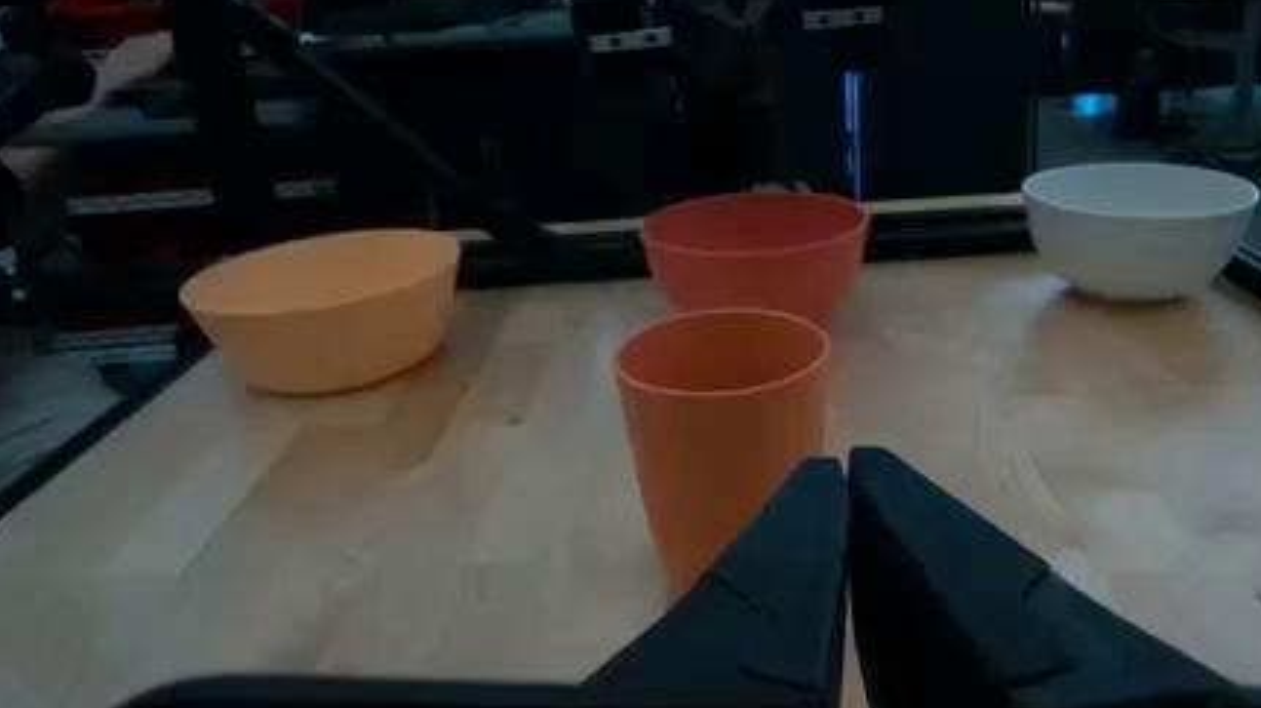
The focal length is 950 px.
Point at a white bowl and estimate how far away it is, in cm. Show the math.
Location: (1136, 223)
Endpoints: (1031, 232), (1244, 232)
Size in the image = 1244 − 1031 = 213 px
Actual size ≈ 13.1 cm
Distance = focal length × actual size / size in the image = 950 × 13.1 / 213 = 58.4 cm
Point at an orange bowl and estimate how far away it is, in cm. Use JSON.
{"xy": [323, 308], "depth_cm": 53.6}
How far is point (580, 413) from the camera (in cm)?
53.4
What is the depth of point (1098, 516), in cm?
41.0
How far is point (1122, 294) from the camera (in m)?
0.621
